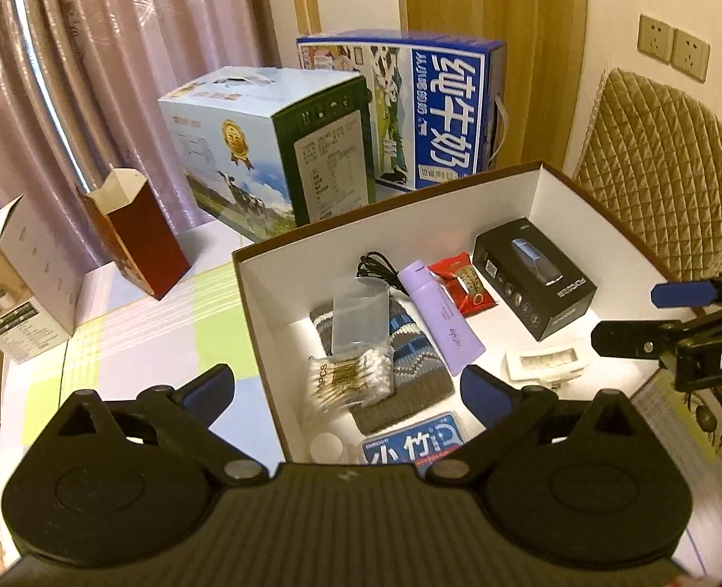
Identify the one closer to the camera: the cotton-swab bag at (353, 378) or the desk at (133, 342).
the cotton-swab bag

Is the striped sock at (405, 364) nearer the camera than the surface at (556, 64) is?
yep

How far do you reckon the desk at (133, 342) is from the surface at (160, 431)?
38.0 cm

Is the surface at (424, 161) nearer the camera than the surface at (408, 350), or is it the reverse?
the surface at (408, 350)

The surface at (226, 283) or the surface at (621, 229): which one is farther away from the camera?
the surface at (226, 283)

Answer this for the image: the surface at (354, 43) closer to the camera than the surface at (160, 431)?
nope

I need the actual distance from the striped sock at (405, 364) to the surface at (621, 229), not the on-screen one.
24.9 cm

